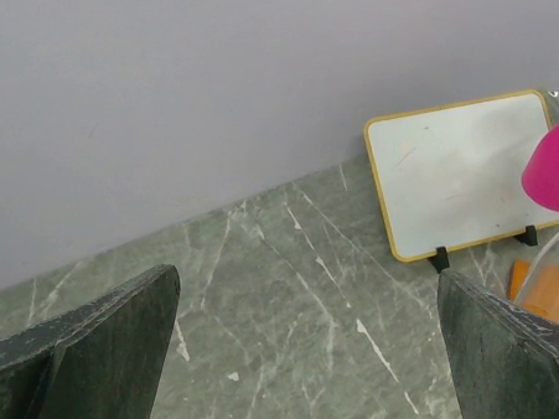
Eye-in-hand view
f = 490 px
Input: Okay, the spot at pixel (532, 3) versus the spot at pixel (125, 118): which one's closer to the camera?
[1] the spot at pixel (125, 118)
[2] the spot at pixel (532, 3)
Output: 1
Input: Estimate the camera's range to the spot at pixel (86, 109).
[1] 58 cm
[2] 39 cm
[3] 26 cm
Output: 1
Input: Which of these two is further from the camera: the spot at pixel (96, 339), the spot at pixel (295, 98)?
[1] the spot at pixel (96, 339)
[2] the spot at pixel (295, 98)
Output: 2
Input: Quick check: how far is the spot at pixel (86, 109) from the spot at pixel (295, 98)?
[1] 28 cm
[2] 68 cm
[3] 43 cm
Output: 1
Input: How far are the spot at pixel (125, 118) and the spot at pixel (96, 339) from each other?
[1] 91 cm
[2] 55 cm
Output: 2
Input: So how far away from us is the spot at pixel (215, 156) in this picture?
[1] 71 cm
[2] 113 cm
Output: 1
